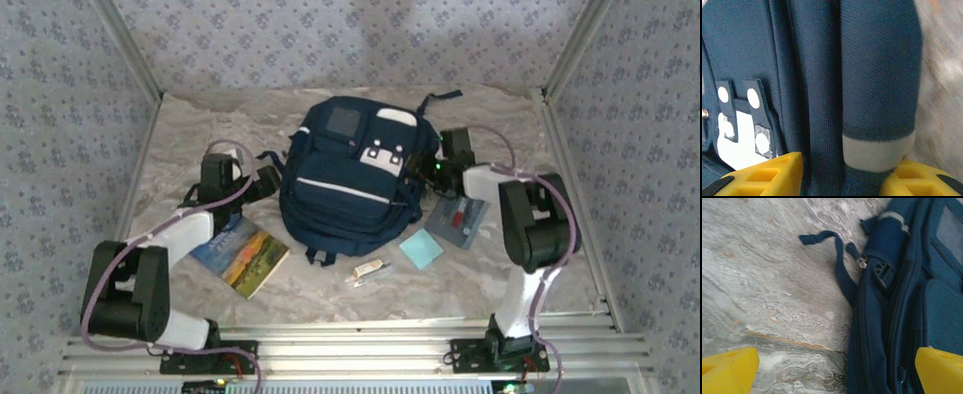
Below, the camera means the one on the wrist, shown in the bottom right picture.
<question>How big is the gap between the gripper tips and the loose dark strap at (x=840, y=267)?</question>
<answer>~13.5 centimeters.</answer>
